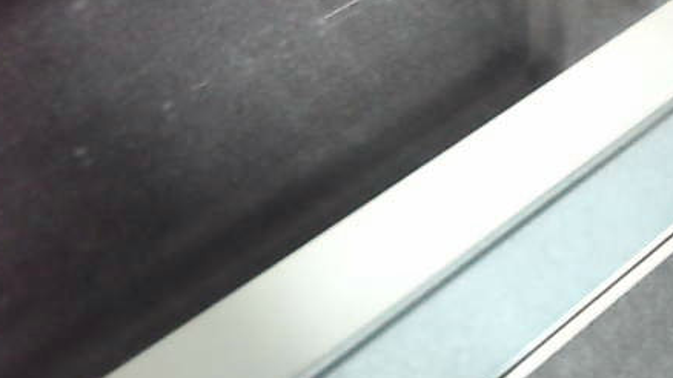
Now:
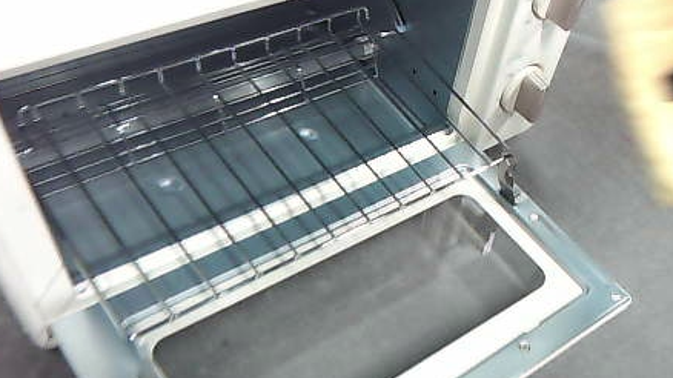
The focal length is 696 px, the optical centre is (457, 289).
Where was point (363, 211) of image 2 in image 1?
out of view
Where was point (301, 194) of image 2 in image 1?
out of view
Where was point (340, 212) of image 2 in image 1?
out of view
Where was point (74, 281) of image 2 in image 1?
out of view
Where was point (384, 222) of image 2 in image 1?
out of view
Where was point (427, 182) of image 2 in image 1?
out of view
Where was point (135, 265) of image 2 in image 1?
out of view
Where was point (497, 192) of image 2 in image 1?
out of view
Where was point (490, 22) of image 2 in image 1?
out of view
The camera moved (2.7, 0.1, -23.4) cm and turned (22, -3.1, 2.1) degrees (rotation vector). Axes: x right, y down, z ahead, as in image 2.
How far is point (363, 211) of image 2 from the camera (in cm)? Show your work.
In image 1: out of view, so can't triangulate
Depth by eye: about 43.8 cm
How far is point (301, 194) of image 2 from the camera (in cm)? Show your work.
In image 1: out of view, so can't triangulate
Depth by eye: about 42.4 cm
